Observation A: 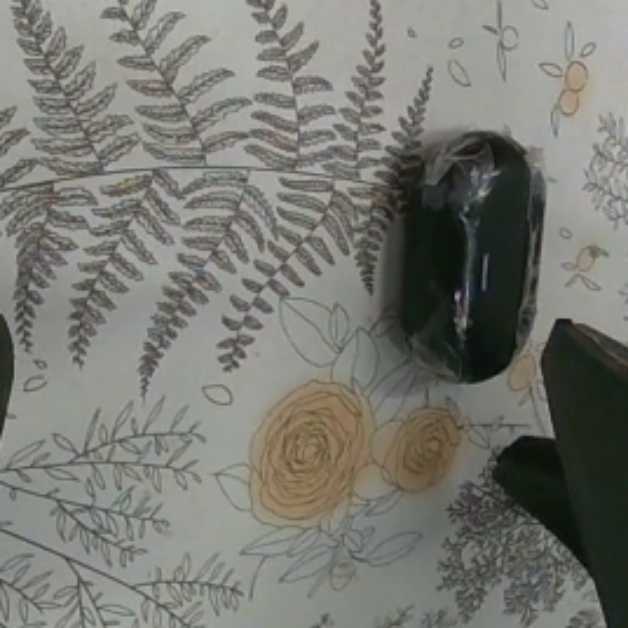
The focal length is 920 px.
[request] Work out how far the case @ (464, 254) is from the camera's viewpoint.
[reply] 9.0 inches
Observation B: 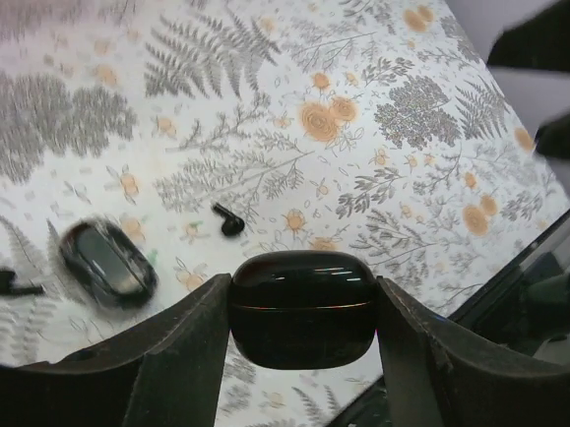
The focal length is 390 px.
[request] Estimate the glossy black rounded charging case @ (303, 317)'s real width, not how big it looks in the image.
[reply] 2.0 inches
